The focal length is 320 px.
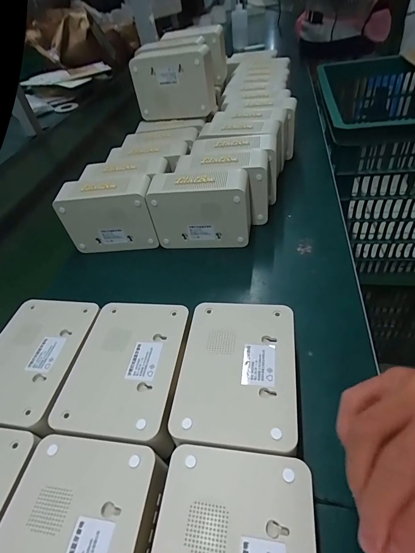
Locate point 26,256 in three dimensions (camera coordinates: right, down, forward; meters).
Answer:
(-0.650, -0.071, 1.131)

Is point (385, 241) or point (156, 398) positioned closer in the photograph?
point (156, 398)

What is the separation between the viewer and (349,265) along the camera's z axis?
16.51 inches

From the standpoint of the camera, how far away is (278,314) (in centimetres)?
32.2

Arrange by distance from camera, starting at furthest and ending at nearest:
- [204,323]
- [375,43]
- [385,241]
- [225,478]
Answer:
[375,43] → [385,241] → [204,323] → [225,478]

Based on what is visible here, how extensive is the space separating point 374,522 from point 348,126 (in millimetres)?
595

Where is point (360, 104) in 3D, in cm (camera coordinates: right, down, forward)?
(45.1, -50.7, 92.9)

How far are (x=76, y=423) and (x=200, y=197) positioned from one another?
294 millimetres

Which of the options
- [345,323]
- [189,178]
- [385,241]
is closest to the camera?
[345,323]

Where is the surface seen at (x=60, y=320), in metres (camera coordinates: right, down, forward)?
(-0.164, 0.049, 0.352)

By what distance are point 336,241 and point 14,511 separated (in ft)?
1.48

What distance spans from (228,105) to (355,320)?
479 mm

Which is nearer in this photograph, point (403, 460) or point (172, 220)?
point (403, 460)

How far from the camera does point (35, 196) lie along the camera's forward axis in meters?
1.07

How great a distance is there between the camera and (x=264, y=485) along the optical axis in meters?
0.22

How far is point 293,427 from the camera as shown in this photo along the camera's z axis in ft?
0.81

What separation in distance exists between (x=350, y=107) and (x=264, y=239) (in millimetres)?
712

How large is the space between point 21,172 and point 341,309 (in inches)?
41.48

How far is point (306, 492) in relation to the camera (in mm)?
216

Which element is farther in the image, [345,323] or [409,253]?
[409,253]

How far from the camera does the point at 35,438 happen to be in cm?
26.8

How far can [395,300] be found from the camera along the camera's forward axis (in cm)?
87.6

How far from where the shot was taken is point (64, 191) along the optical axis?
461 millimetres
